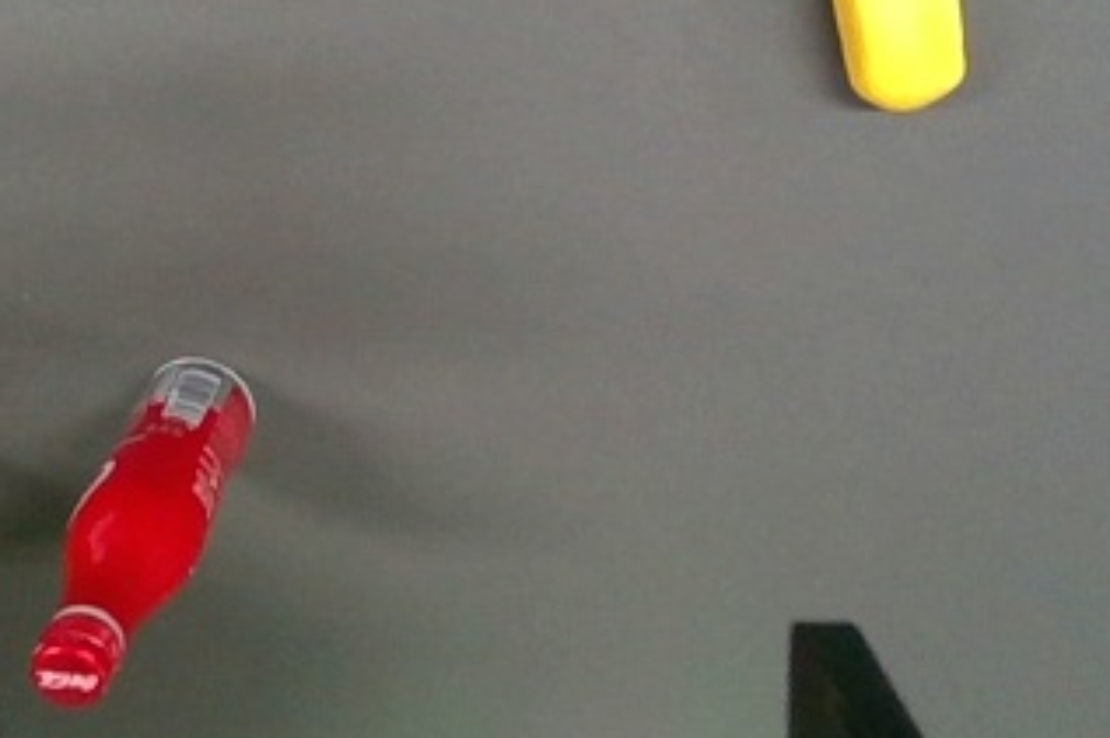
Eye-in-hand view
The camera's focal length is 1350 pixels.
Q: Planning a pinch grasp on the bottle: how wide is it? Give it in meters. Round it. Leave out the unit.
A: 0.05
